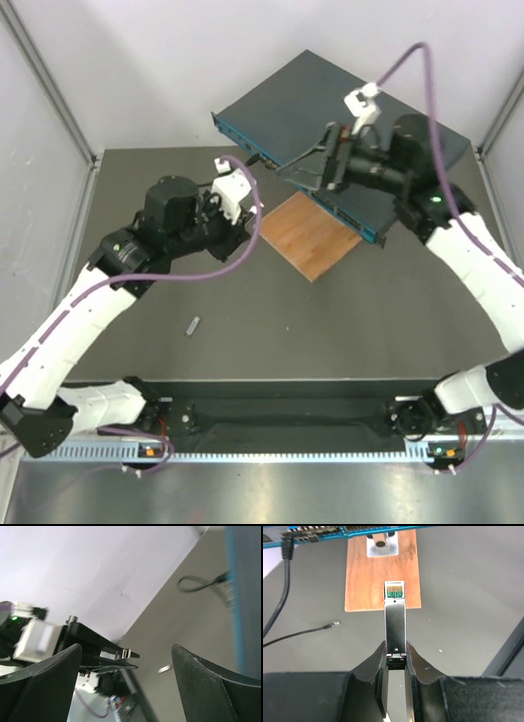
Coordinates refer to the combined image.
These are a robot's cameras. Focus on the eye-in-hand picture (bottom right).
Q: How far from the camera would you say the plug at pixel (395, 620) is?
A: 118 mm or so.
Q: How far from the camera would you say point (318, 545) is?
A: 533 mm or so.
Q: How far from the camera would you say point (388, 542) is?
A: 479 mm or so.
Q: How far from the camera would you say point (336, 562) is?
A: 513 mm or so.
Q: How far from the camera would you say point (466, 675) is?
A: 414 mm or so.
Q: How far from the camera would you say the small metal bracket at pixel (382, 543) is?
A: 444 mm or so.
